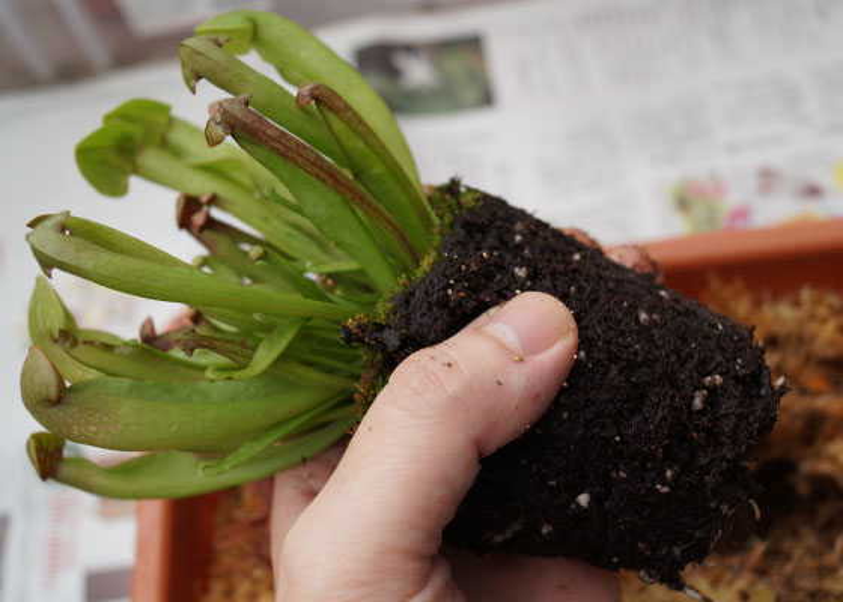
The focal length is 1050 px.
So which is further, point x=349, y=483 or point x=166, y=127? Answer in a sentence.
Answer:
Of point x=349, y=483 and point x=166, y=127, the one sitting further away is point x=166, y=127.
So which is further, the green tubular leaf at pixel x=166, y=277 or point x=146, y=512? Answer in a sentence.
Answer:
Of the green tubular leaf at pixel x=166, y=277 and point x=146, y=512, the one sitting further away is point x=146, y=512.
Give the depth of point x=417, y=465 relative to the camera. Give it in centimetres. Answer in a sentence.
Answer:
The depth at point x=417, y=465 is 21.1 centimetres.
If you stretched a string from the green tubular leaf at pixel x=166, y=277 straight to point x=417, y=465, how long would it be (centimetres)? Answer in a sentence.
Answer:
The actual distance between the green tubular leaf at pixel x=166, y=277 and point x=417, y=465 is close to 6.5 centimetres.
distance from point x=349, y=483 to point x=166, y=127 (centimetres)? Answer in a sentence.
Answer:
The distance of point x=349, y=483 from point x=166, y=127 is about 11.3 centimetres.
